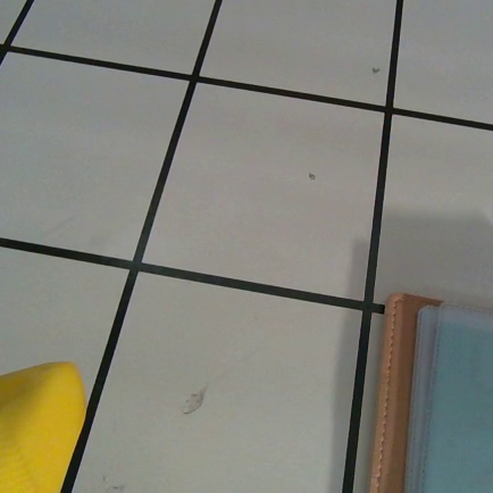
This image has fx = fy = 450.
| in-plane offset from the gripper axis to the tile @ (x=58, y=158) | left 11.4 centimetres; up 0.7 centimetres |
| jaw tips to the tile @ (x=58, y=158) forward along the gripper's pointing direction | 13.0 centimetres |
